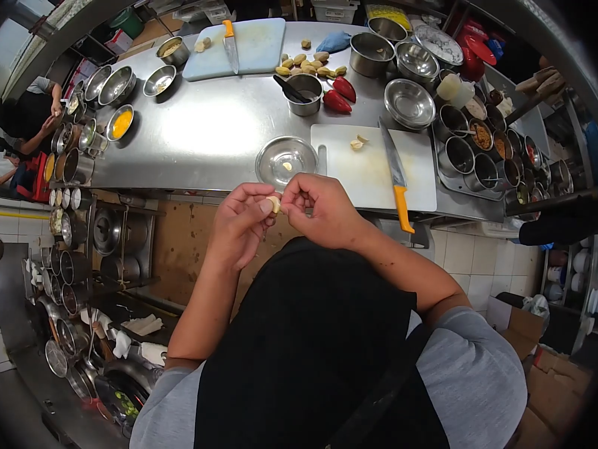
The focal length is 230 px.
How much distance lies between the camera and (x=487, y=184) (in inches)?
23.43

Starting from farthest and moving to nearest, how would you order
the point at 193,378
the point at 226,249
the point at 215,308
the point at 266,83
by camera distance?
the point at 266,83 → the point at 215,308 → the point at 226,249 → the point at 193,378

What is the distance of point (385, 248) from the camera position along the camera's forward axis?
33.5 centimetres

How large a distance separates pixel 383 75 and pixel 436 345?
84.7 centimetres

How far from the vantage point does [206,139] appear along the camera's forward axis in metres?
0.696

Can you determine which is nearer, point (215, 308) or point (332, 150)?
point (215, 308)

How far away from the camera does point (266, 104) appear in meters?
0.688

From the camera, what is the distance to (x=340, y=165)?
0.661m

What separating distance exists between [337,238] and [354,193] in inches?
15.23

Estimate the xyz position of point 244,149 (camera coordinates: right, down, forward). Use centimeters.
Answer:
(-17.0, -23.8, 68.5)

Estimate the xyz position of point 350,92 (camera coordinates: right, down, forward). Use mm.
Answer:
(179, -433, 656)

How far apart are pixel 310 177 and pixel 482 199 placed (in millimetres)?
735

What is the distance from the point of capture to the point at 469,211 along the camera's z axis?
64.3 cm

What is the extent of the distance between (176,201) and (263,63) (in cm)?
131.9

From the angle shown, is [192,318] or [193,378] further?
[192,318]

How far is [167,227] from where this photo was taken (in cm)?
155.3

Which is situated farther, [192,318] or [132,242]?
[132,242]

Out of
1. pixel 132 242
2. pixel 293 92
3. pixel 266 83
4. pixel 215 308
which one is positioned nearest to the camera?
pixel 215 308

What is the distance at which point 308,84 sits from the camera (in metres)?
0.586

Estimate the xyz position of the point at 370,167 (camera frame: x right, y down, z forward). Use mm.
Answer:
(216, -167, 651)

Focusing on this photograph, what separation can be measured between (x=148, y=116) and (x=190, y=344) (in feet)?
2.874

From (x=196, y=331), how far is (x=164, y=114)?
0.811 m

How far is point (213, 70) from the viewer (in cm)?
67.7
